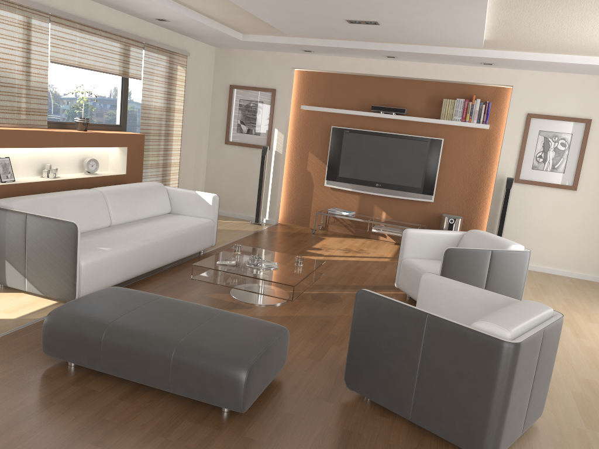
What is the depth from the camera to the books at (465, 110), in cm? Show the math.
Edge pixels: (467, 99), (462, 122)
Real size parallel to the image plane ≈ 31.2 cm
Size in the image = √((467 - 462)² + (122 - 99)²) = 24 px
Focal length ≈ 520 px
Depth = focal length × real size / size in the image = 520 × 31.2 / 24 = 676.0 cm
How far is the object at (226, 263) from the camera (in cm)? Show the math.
Edge pixels: (216, 263), (236, 263)
Real size parallel to the image plane ≈ 16.6 cm
Size in the image = 236 - 216 = 20 px
Depth = focal length × real size / size in the image = 520 × 16.6 / 20 = 431.6 cm
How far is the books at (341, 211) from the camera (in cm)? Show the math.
Edge pixels: (327, 209), (354, 214)
Real size parallel to the image plane ≈ 39.6 cm
Size in the image = √((354 - 327)² + (214 - 209)²) = 27 px
Depth = focal length × real size / size in the image = 520 × 39.6 / 27 = 762.7 cm
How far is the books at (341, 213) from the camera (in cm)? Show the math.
Edge pixels: (328, 210), (355, 214)
Real size parallel to the image plane ≈ 39.4 cm
Size in the image = √((355 - 328)² + (214 - 210)²) = 27 px
Depth = focal length × real size / size in the image = 520 × 39.4 / 27 = 758.8 cm
